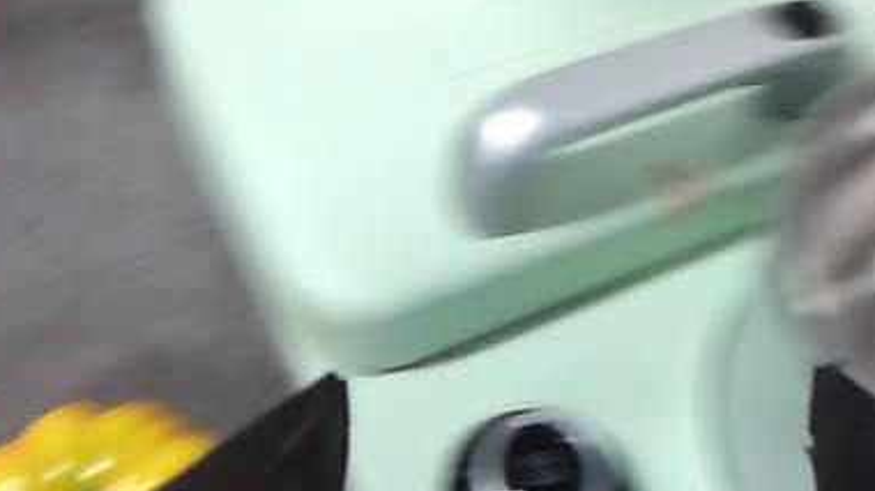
Operator: Please say distance from gripper finger tip until the lid at <346, 44>. [inches]
Robot: approx. 9.4 inches
